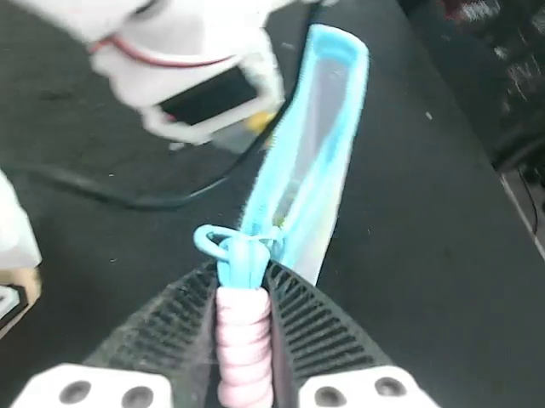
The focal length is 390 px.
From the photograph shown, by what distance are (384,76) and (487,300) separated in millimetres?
278

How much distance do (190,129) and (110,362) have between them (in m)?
0.091

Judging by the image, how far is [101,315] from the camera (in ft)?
0.949

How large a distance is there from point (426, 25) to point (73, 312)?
56.7 cm

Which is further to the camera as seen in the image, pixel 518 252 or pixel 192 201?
pixel 518 252

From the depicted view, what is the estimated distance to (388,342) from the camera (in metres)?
0.354

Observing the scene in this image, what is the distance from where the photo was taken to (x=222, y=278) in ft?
0.375

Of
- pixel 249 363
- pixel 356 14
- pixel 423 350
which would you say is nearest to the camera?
pixel 249 363

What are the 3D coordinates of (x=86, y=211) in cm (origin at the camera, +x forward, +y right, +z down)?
(31.2, -14.7, 0.9)

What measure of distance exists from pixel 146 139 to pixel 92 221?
87mm

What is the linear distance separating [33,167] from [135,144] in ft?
0.266

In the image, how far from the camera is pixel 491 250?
0.428 meters

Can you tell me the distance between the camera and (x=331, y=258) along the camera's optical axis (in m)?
0.365

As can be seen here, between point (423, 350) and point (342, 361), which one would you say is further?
point (423, 350)

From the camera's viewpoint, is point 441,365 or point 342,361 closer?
point 342,361

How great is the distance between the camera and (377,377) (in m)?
0.076

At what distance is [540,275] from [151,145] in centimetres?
44.3

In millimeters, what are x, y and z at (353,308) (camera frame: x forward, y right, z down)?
(355, 79, 101)

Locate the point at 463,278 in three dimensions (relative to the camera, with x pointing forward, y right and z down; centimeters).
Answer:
(40.4, 20.4, 8.3)

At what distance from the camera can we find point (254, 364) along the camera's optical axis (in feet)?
0.354

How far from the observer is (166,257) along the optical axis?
31.8cm

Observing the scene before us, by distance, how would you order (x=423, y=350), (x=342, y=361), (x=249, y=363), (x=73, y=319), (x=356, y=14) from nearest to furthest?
(x=342, y=361) → (x=249, y=363) → (x=73, y=319) → (x=423, y=350) → (x=356, y=14)

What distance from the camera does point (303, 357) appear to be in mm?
85
